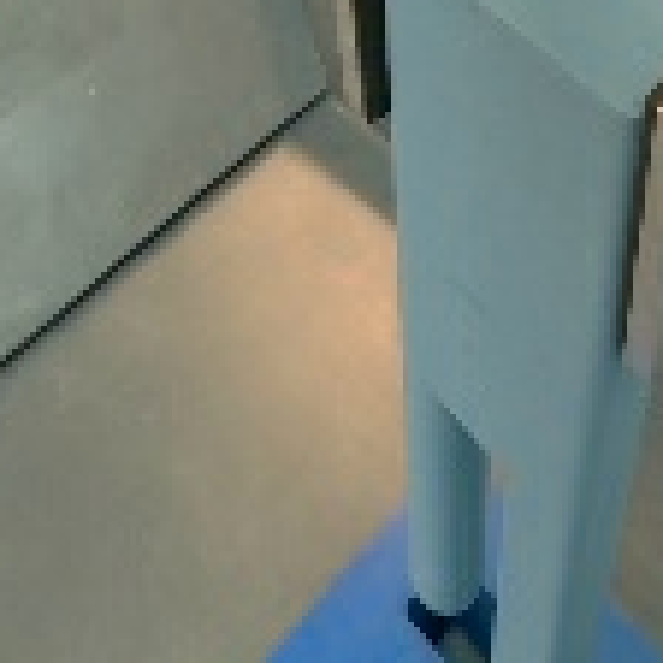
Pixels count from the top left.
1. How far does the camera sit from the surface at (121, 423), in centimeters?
50.3 centimeters
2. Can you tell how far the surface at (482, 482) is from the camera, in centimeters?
20.4 centimeters
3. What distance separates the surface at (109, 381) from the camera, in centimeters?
51.9 centimeters
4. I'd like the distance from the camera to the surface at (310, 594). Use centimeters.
43.6 centimeters
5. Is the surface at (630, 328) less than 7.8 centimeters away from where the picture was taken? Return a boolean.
false
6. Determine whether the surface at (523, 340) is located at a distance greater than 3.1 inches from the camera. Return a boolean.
true
